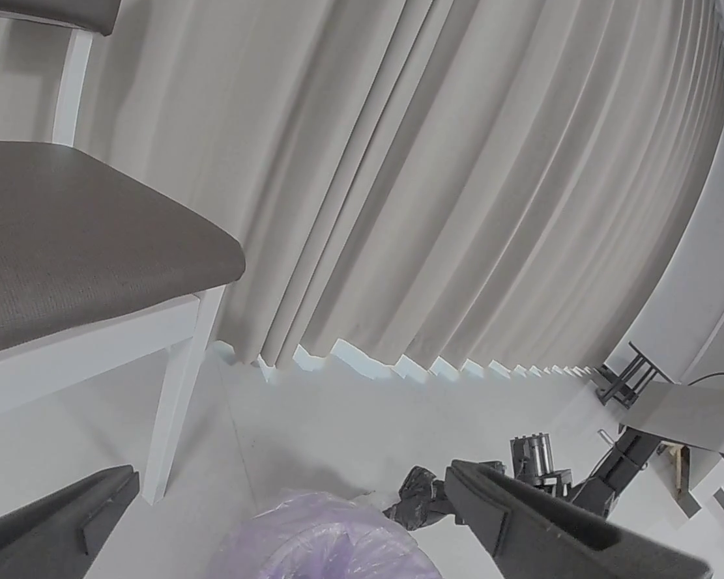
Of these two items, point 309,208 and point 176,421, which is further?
point 309,208

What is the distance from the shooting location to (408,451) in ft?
2.682

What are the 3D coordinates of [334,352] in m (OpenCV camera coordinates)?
(-0.082, 0.199, 1.055)

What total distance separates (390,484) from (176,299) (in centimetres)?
65.3

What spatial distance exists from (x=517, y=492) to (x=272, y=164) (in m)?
0.670

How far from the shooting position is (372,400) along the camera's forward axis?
3.061 feet

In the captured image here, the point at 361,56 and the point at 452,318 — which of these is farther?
the point at 452,318

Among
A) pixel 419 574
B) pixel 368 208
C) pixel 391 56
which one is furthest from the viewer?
pixel 368 208

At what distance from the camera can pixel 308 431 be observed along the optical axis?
71.2 cm

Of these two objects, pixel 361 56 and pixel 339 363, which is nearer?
pixel 361 56

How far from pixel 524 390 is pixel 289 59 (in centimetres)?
165.9

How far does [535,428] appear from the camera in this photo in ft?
4.211

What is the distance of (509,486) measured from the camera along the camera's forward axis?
7.4 cm

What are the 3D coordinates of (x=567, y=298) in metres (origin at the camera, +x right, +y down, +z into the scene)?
(1.009, 0.036, 1.578)

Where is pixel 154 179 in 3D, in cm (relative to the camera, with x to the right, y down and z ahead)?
(-34.6, -19.7, 49.2)

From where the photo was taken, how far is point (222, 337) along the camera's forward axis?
77.5 centimetres

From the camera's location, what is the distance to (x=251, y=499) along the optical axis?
498mm

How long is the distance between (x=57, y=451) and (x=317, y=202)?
645 mm

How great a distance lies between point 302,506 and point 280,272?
468mm

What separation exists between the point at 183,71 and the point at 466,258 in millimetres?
871

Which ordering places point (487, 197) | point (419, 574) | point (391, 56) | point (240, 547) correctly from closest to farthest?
point (240, 547)
point (419, 574)
point (391, 56)
point (487, 197)

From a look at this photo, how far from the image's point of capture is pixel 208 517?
1.400 feet

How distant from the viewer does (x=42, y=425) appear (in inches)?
14.55
